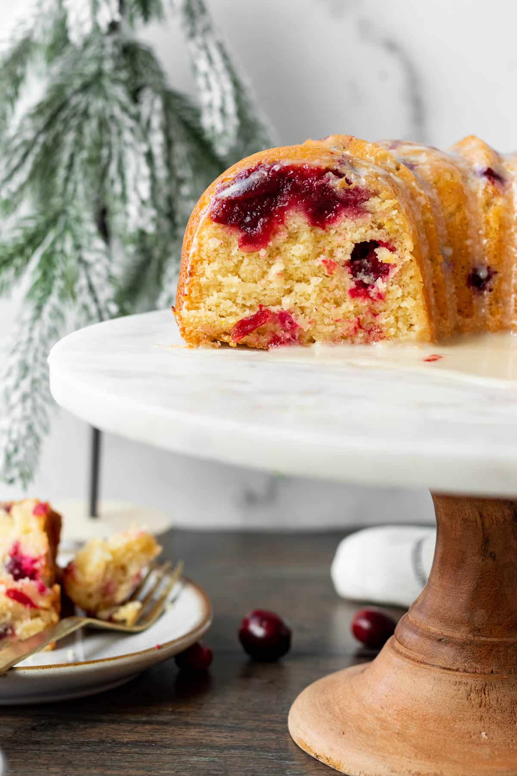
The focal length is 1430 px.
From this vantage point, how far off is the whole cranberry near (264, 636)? 0.498 m
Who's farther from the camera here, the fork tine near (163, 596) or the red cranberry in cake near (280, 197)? The fork tine
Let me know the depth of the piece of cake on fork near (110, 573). 0.488 m
